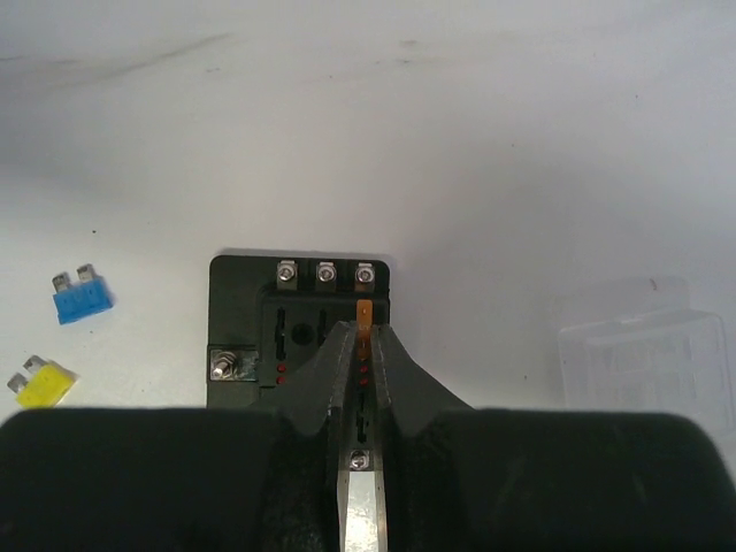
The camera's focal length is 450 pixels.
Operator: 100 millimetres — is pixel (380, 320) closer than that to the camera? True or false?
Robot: false
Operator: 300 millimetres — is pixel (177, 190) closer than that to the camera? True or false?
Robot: true
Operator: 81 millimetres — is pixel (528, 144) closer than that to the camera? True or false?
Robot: false
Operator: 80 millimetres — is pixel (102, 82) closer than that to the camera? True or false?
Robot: false
